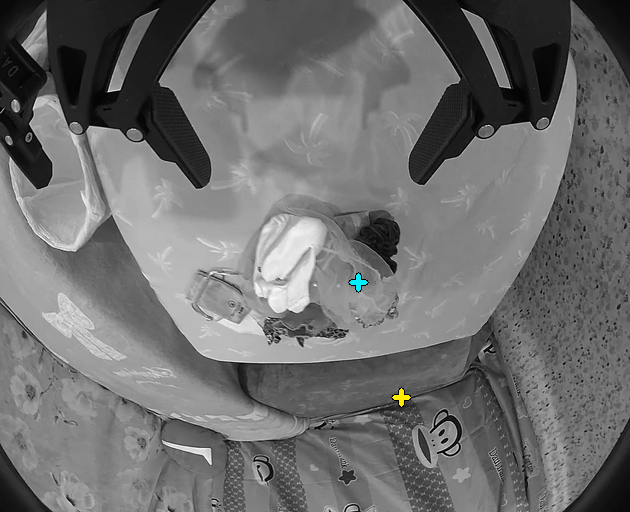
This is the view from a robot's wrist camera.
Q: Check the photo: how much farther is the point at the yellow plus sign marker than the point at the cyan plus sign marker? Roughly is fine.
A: Around 52 cm
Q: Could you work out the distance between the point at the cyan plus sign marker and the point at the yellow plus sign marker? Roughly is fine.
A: Around 79 cm
